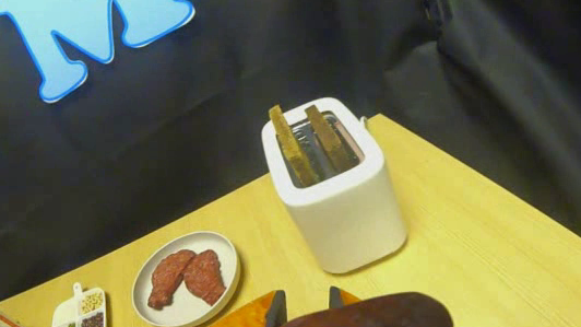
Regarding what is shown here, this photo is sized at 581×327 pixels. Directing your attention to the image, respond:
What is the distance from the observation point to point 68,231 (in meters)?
0.660

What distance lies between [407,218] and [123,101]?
22.00 inches

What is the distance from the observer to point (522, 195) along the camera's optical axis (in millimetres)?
728

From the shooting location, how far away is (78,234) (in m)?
0.672

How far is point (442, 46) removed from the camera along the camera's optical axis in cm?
73.2

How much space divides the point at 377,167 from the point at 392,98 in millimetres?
527

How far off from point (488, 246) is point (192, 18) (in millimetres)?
658

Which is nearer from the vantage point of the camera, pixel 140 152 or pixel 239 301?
pixel 239 301

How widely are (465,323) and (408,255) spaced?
0.131m

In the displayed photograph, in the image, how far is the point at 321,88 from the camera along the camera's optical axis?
770mm

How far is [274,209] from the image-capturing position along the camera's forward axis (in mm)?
600

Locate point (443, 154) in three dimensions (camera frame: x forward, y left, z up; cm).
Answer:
(54.1, -25.4, 1.5)

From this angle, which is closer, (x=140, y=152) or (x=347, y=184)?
(x=347, y=184)

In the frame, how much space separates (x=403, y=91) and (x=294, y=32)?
12.27 inches

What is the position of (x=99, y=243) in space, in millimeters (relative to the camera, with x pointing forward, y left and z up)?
(699, 438, -210)

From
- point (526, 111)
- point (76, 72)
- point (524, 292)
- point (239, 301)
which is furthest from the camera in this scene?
point (526, 111)

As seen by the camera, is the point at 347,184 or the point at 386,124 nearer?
the point at 347,184

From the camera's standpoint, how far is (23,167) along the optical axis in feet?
1.878

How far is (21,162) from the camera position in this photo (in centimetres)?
56.7

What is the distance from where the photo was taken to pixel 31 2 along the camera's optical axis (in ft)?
1.500

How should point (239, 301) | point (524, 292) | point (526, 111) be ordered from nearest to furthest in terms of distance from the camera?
1. point (524, 292)
2. point (239, 301)
3. point (526, 111)

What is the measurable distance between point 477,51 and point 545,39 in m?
0.172

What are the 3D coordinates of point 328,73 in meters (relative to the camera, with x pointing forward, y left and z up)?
(0.763, -0.084, 0.229)
